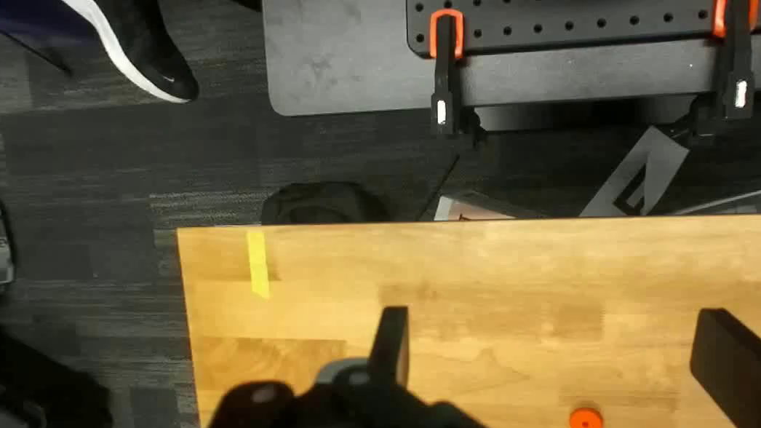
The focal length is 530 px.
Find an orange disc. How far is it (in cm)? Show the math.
Position in the image: (586, 423)
Opposite edges: (568, 423), (604, 423)
Size in pixels = 604 - 568 = 36 px
Actual size ≈ 4.0 cm
Distance from the camera = focal length * actual size / size in pixels = 530 * 4.0 / 36 = 58.9 cm
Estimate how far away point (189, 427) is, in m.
1.914
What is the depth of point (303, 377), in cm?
70.9
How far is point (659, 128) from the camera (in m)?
1.233
